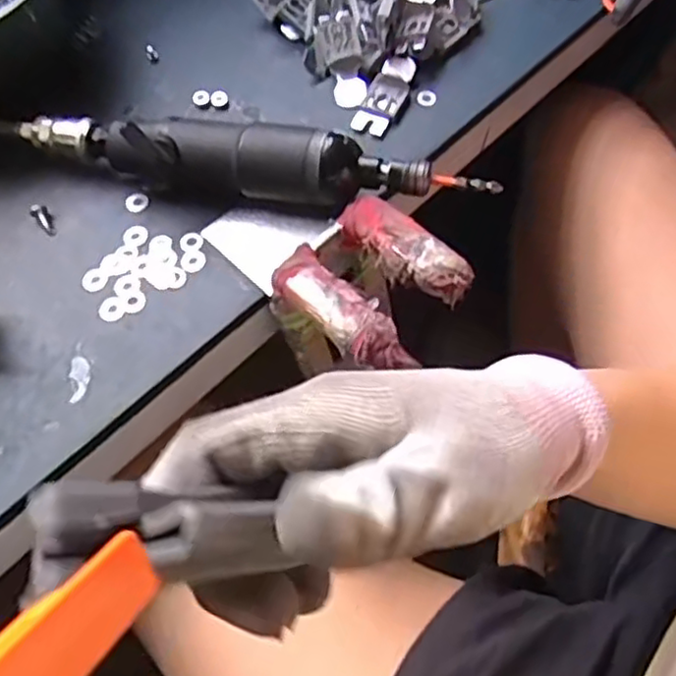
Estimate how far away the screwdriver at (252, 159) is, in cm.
36.5
